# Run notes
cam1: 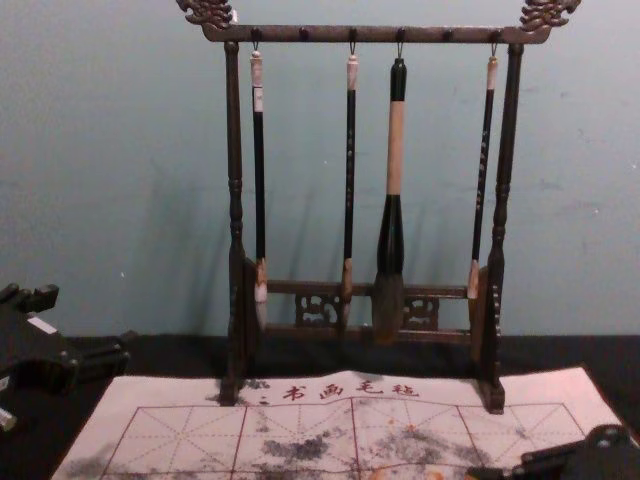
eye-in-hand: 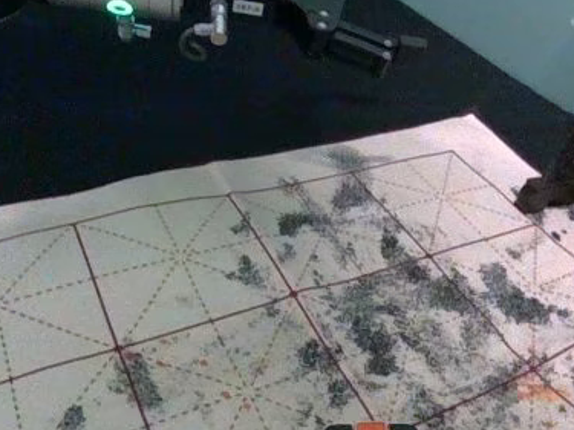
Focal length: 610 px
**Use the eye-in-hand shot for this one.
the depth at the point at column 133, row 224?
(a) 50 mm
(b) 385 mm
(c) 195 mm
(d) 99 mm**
(b)

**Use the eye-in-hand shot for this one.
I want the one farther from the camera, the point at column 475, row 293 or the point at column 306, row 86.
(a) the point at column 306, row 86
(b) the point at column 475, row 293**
(a)

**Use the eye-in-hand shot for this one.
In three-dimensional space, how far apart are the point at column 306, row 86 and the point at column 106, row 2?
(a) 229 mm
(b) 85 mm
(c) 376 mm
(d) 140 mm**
(a)

